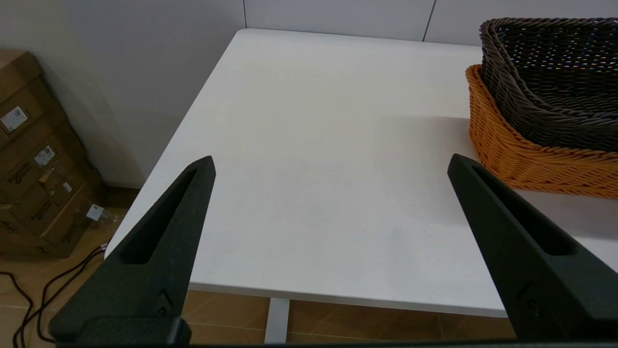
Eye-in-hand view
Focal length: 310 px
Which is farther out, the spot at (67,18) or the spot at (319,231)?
The spot at (67,18)

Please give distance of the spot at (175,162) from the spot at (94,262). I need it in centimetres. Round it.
Around 90 cm

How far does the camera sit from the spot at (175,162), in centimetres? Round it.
Around 38 cm

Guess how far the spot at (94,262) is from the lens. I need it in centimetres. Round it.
Around 103 cm

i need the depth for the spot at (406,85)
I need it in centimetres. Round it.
Around 56 cm

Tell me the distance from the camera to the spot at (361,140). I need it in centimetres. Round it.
Around 44 cm

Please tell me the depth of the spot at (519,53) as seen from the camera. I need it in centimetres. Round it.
Around 46 cm

